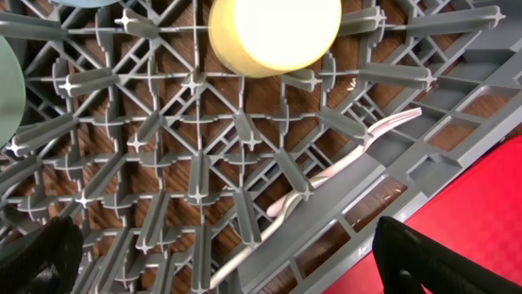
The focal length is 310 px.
Question: Estimate the distance from the camera to the red serving tray at (474, 218). Tell me briefly.
Answer: I'd estimate 0.315 m.

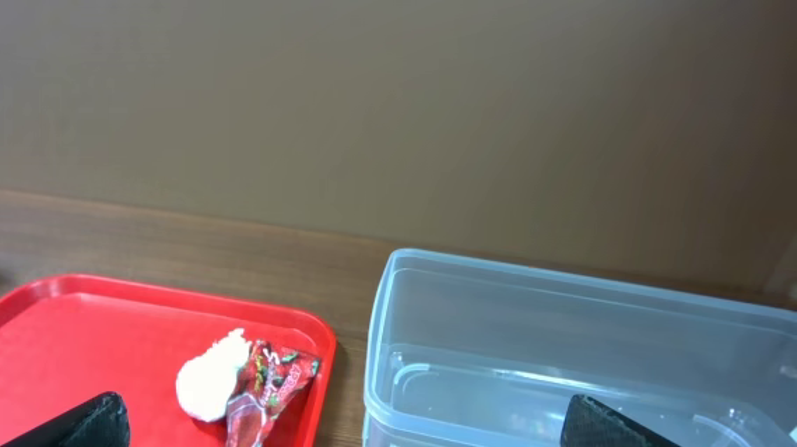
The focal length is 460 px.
Question: Estimate the distance from the camera to the red-and-white crinkly snack wrapper at (280, 370). Tell me briefly.
Answer: I'd estimate 0.355 m.

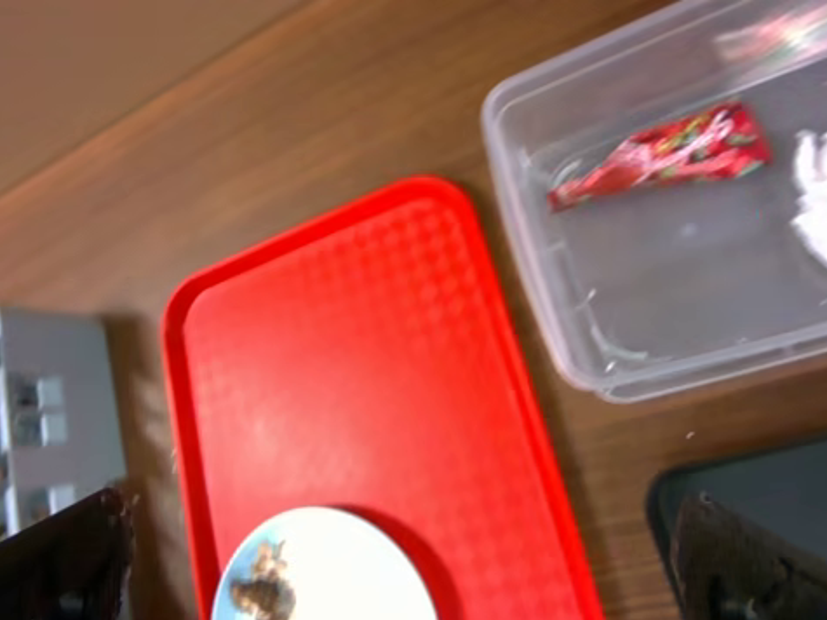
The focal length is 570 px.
Question: Estimate the distance from the camera to the red-and-white crinkly snack wrapper at (707, 147). Tell me briefly.
Answer: I'd estimate 0.365 m.

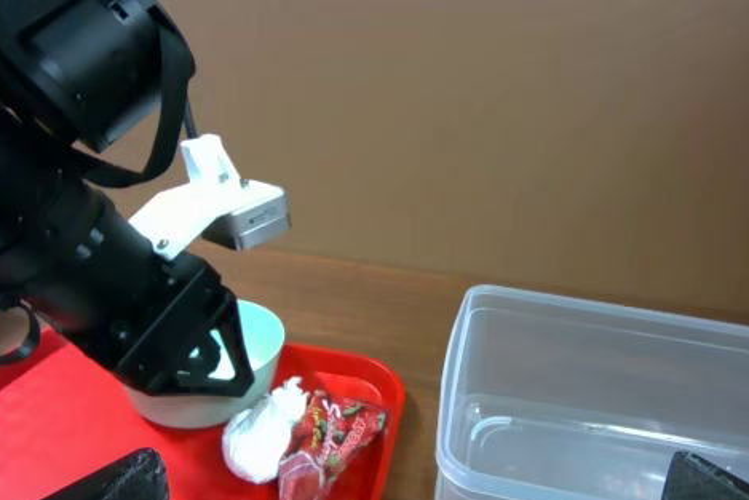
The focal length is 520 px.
Question: Estimate the distance from the camera to the red serving tray at (34, 422). Tell me briefly.
Answer: I'd estimate 0.349 m.

